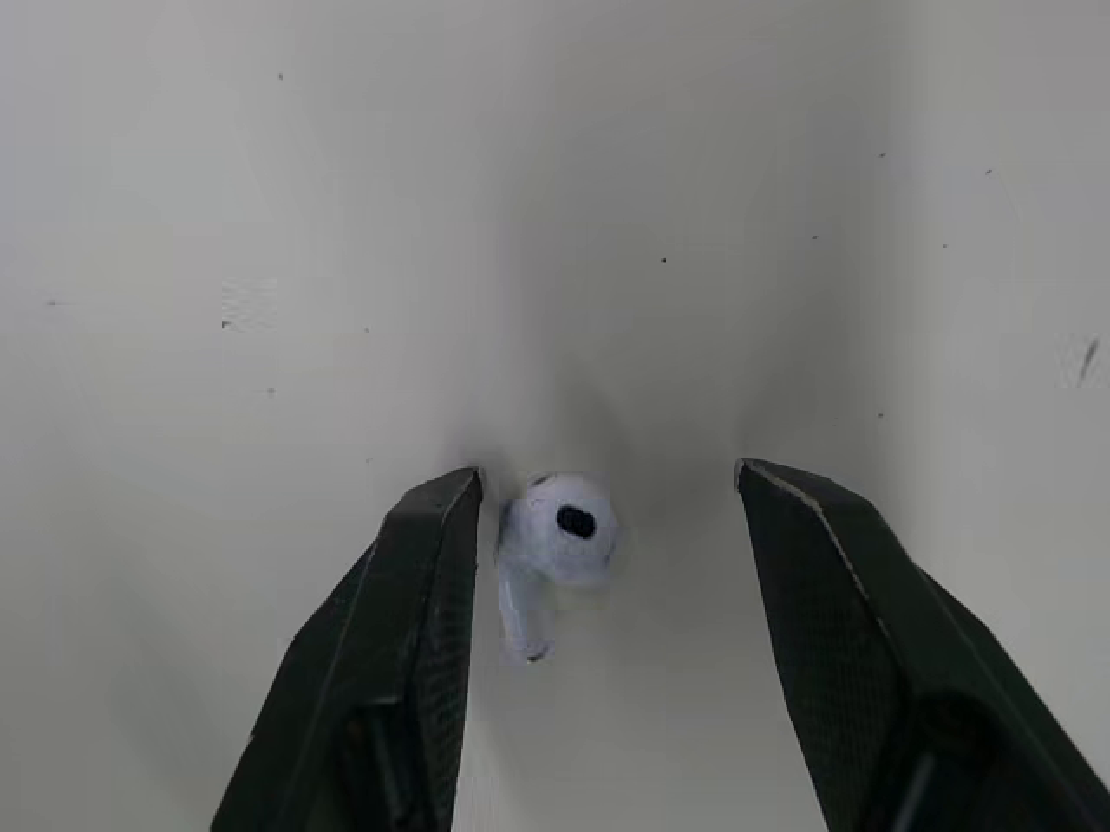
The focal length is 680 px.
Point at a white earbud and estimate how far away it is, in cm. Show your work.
Pixel: (561, 533)
Edges: (499, 562), (609, 573)
Apparent span = sqrt((609 - 499)^2 + (573 - 562)^2) = 111 px
True span ≈ 1.7 cm
Distance from the camera = focal length * true span / apparent span = 680 * 1.7 / 111 = 10.4 cm
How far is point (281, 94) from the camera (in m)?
0.09
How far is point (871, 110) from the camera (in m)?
0.09
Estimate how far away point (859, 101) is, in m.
0.09
